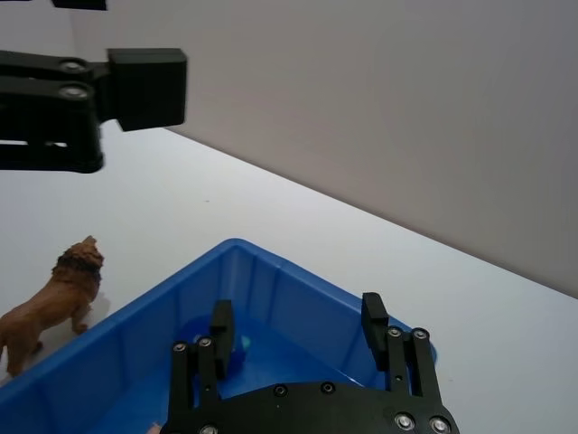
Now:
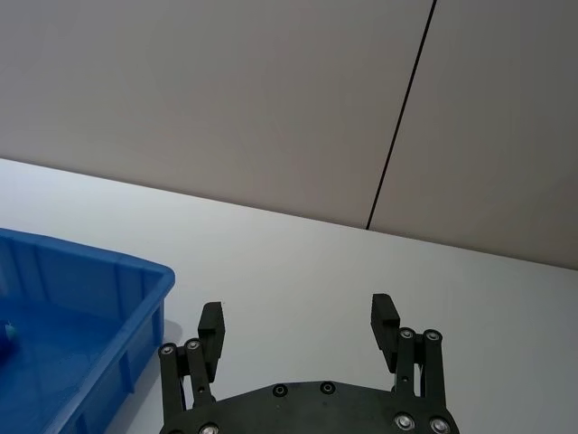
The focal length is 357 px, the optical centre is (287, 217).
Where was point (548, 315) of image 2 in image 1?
out of view
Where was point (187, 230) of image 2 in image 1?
[394, 266]
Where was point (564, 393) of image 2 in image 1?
out of view
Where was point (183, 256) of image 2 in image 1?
[394, 300]
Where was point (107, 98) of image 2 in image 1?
[331, 105]
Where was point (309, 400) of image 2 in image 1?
on the gripper
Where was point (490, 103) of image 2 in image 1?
out of view
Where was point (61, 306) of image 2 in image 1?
[280, 333]
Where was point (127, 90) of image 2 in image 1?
[355, 101]
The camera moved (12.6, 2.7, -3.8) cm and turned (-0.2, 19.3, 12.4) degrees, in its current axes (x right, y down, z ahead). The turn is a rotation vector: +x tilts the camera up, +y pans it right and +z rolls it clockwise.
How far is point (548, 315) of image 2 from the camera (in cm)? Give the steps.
In image 1: out of view, so can't triangulate
Estimated depth ~ 44.3 cm
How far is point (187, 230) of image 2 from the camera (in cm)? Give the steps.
In image 1: (394, 266)
Lens distortion: small
Corrected for the turn = (394, 266) rotated by (0.2, -19.3, -12.4) degrees = (279, 252)
Disparity in x = 279 - 187 = 92 px
Pixels from centre = 279 - 287 = -8 px
Depth = (focal length * move right - pixels from centre * move ahead) / disparity = (357 * 12.6 - (-8) * (-3.8)) / 92 = (4498.2 - 30.4) / 92 = 4467.8 / 92 = 48.6 cm
